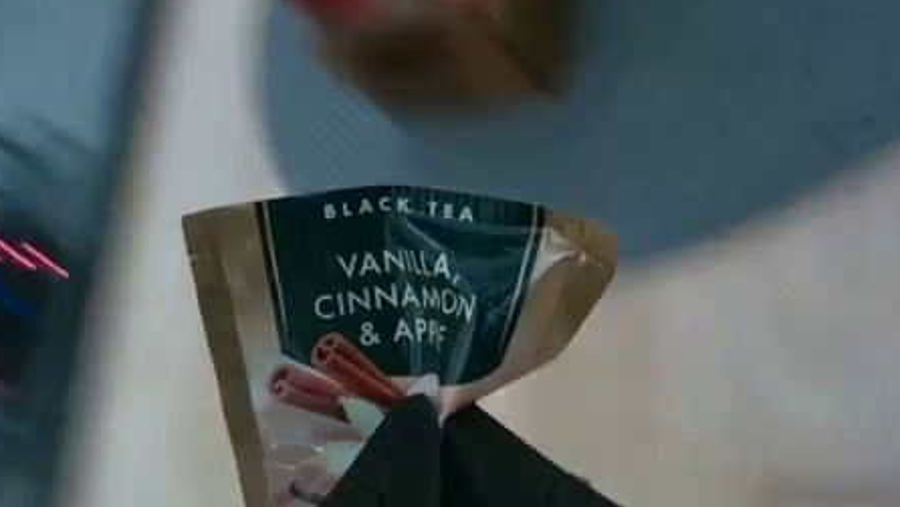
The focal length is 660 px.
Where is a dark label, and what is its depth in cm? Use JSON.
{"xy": [396, 261], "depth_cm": 10.2}
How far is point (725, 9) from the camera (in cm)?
20.0
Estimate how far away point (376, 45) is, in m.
0.235
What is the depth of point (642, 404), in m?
0.191
